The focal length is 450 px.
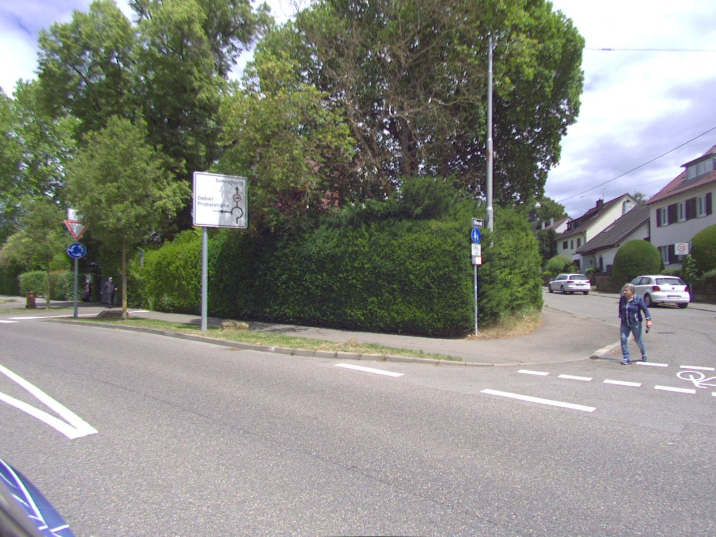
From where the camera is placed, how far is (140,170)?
55.1ft

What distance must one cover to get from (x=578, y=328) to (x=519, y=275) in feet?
7.13

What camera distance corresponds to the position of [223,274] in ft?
61.8

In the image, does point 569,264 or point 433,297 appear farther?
point 569,264

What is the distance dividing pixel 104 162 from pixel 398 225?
1059 cm

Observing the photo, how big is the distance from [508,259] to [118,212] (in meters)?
12.9

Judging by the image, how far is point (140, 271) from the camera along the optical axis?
2552 cm

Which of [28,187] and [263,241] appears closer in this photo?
[263,241]

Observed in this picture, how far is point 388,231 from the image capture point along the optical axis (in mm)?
13124

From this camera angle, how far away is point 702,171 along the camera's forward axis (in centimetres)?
2939

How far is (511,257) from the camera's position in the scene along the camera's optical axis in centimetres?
1332

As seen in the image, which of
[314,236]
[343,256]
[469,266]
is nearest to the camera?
[469,266]

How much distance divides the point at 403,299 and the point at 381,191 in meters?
6.51

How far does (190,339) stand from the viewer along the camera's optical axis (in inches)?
491

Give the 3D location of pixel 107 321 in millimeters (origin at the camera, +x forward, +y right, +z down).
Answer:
(16488, -8995, 1856)

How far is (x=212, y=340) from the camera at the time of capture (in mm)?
11152

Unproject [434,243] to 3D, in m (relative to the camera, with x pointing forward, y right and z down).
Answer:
(11.89, 2.05, -0.65)

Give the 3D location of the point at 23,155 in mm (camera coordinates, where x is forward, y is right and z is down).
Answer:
(46800, -33895, -11141)

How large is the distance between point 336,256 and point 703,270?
1891 cm

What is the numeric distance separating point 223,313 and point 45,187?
152 feet

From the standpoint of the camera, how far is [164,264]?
22.8 m

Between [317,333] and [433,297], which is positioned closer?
[433,297]

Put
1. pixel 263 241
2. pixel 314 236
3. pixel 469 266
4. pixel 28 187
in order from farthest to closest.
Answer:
pixel 28 187
pixel 263 241
pixel 314 236
pixel 469 266
